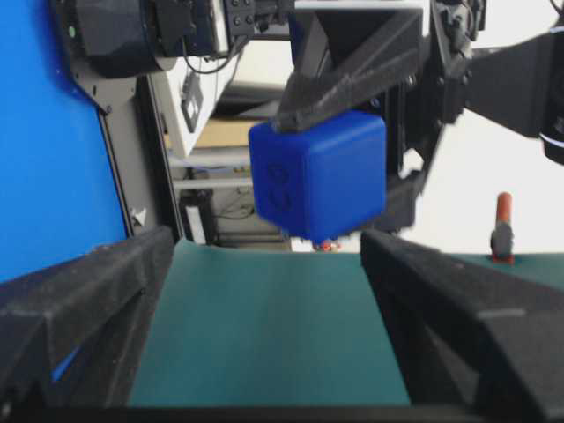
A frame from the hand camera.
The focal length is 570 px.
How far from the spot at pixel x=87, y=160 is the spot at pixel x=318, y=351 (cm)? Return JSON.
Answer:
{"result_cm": 35.3}
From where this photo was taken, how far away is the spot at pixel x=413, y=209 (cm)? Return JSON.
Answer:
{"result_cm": 27.9}
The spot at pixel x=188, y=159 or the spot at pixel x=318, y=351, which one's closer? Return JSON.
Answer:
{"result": "spot at pixel x=318, y=351"}
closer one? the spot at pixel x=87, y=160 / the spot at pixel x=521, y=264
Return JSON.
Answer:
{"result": "spot at pixel x=87, y=160"}
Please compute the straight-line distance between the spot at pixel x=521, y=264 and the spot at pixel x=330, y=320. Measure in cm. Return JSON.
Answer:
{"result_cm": 28.8}
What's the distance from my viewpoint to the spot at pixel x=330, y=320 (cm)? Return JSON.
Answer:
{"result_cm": 75.4}
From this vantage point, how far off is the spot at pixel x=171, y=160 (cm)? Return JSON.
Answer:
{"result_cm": 250.0}
